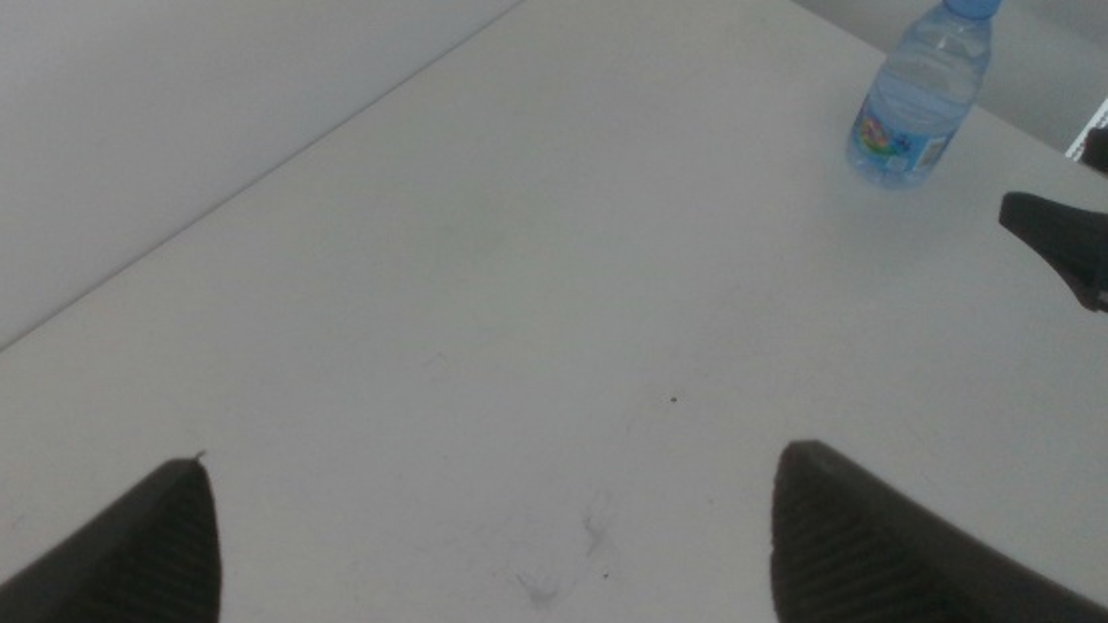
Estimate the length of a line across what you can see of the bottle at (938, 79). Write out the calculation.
Actual size ≈ 5.8 cm
Edges: (889, 54), (975, 98)
Size in pixels = √((975 − 889)² + (98 − 54)²) = 97 px
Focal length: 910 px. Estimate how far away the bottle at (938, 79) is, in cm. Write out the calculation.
Depth = focal length × actual size / size in pixels = 910 × 5.8 / 97 = 54.4 cm
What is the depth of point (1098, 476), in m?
0.544
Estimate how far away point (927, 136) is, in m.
0.593
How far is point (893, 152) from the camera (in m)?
0.618
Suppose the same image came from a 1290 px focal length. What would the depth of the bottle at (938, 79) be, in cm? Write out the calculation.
Depth = focal length × actual size / size in pixels = 1290 × 5.8 / 97 = 77.1 cm
